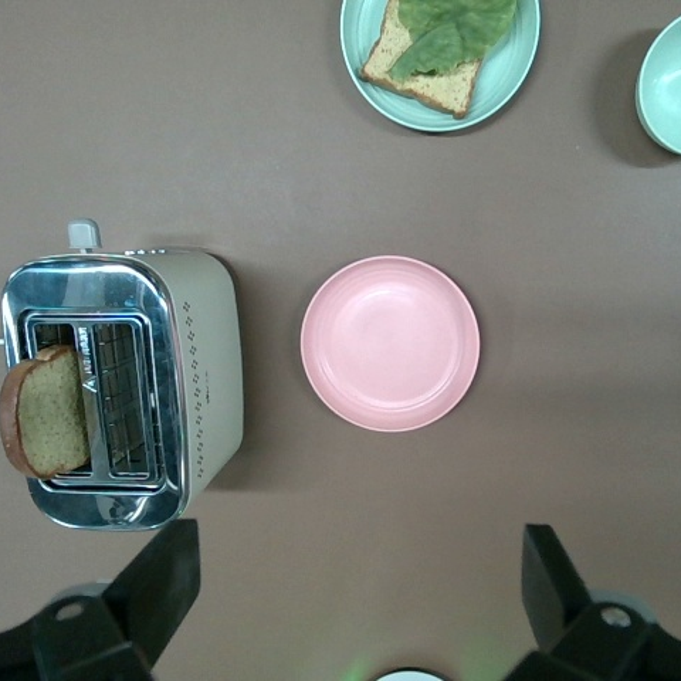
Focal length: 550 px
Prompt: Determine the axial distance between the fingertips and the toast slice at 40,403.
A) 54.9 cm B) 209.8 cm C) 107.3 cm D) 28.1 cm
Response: D

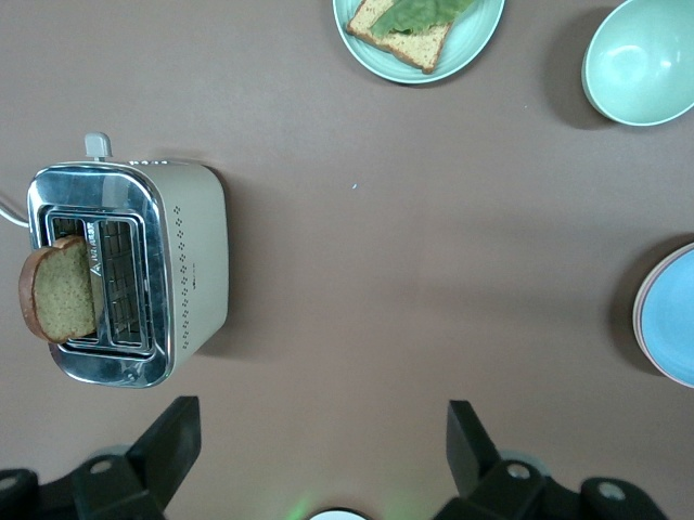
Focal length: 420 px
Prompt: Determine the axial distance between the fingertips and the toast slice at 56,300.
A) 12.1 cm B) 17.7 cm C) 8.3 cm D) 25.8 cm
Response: D

